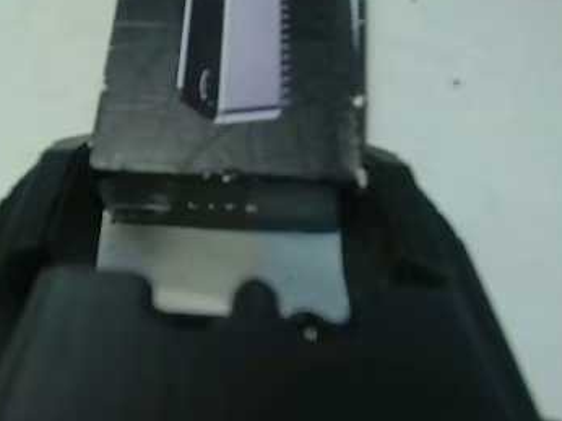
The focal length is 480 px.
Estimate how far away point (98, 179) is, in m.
0.10
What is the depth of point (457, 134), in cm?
16.7
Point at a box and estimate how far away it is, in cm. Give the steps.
Location: (233, 106)
Edges: (114, 26), (355, 36)
Size in the image = sqrt((355 - 114)^2 + (36 - 26)^2) = 241 px
Physical size ≈ 5.4 cm
Depth = focal length * physical size / size in the image = 480 * 5.4 / 241 = 10.8 cm
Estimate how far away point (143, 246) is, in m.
0.13
